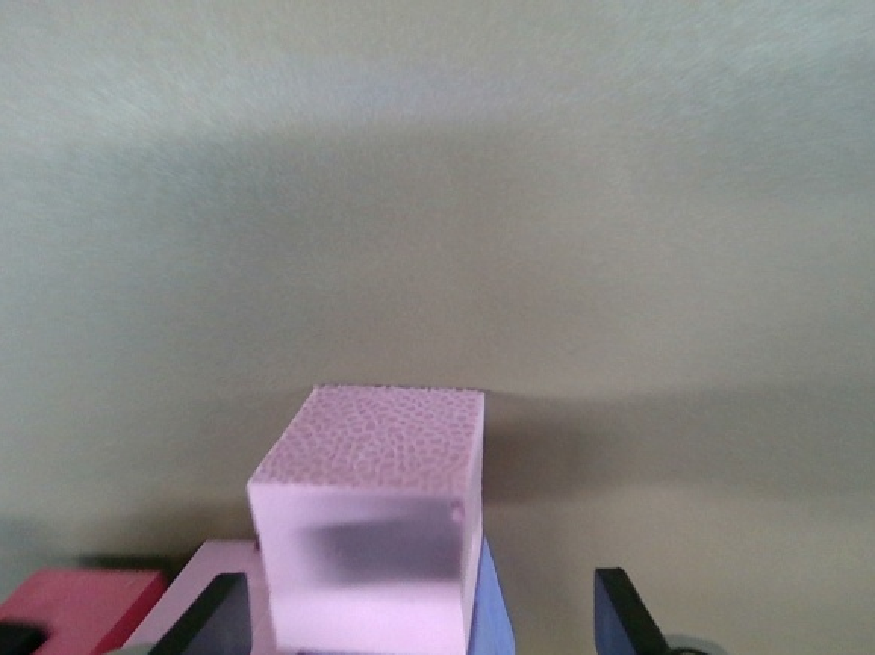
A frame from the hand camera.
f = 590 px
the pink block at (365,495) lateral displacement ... 0.015 m to the left.
